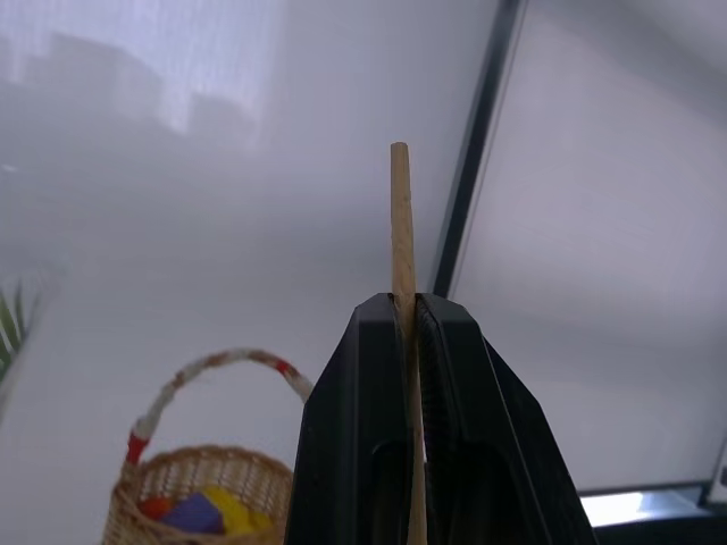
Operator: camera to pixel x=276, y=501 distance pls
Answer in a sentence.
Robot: I'd estimate 21.0 inches.
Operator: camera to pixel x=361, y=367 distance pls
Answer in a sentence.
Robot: I'd estimate 2.7 inches.
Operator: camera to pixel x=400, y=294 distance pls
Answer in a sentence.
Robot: I'd estimate 3.7 inches.
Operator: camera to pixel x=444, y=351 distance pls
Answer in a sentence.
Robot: I'd estimate 2.8 inches.
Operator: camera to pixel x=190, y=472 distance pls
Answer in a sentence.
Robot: I'd estimate 21.9 inches.
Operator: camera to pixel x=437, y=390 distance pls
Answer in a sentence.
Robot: I'd estimate 2.7 inches.
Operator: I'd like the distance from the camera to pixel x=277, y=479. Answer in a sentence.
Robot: I'd estimate 22.0 inches.
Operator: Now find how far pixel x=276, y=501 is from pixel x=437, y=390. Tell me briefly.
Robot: About 21.3 inches apart.
